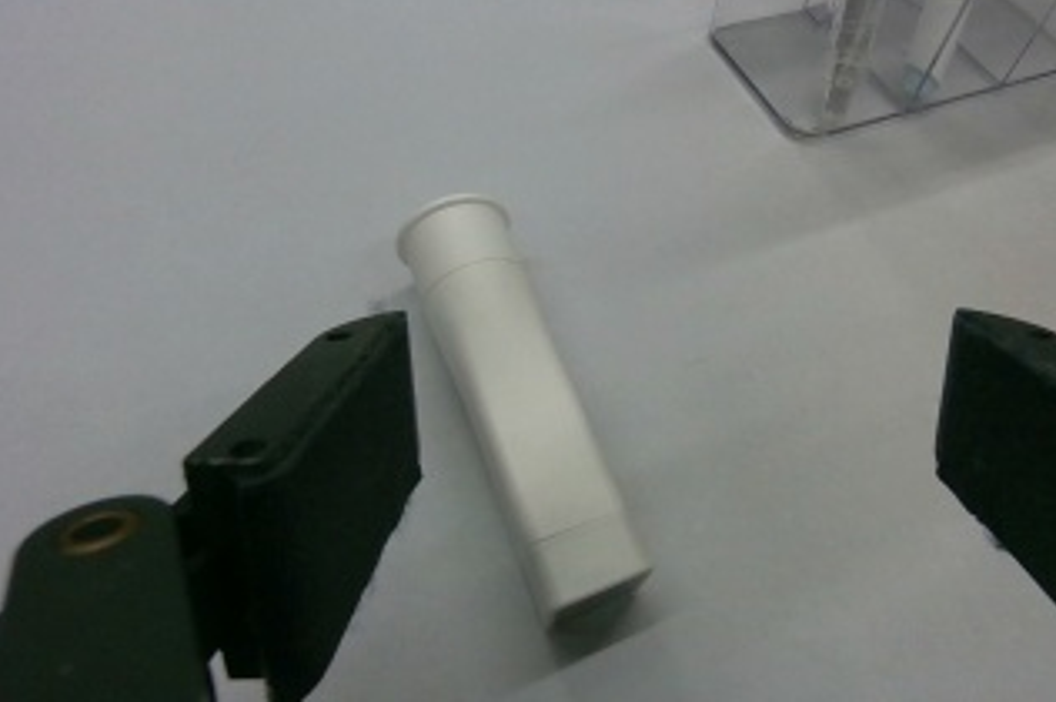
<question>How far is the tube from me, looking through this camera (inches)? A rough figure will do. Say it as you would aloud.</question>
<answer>five inches</answer>
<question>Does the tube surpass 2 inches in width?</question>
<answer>no</answer>
